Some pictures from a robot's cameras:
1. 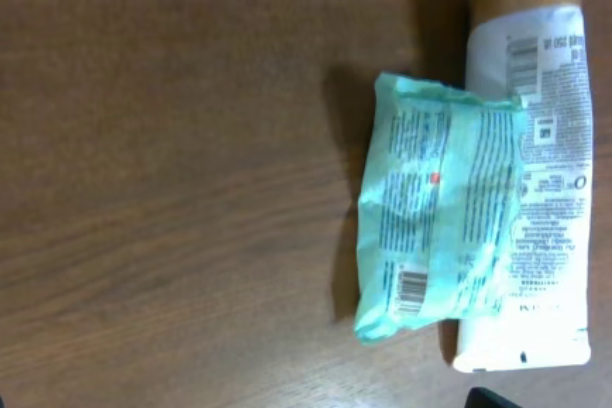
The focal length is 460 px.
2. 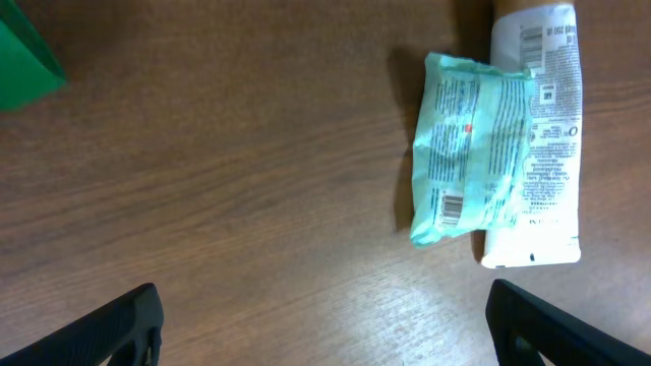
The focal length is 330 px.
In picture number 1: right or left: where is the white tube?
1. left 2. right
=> 2. right
